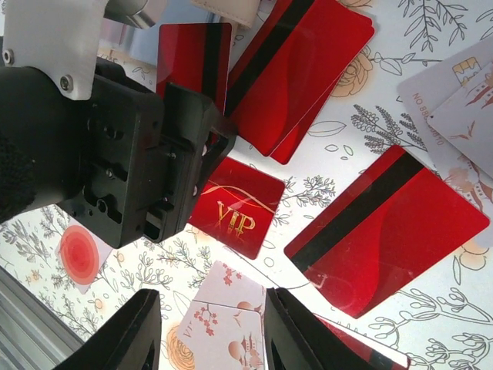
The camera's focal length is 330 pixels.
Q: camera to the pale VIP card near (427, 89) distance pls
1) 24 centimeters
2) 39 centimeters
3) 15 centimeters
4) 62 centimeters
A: 3)
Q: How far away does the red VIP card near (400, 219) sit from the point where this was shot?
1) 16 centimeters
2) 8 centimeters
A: 1)
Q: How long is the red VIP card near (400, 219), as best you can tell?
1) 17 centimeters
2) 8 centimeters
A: 2)
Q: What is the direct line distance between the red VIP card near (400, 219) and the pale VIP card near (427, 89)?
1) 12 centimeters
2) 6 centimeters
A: 2)
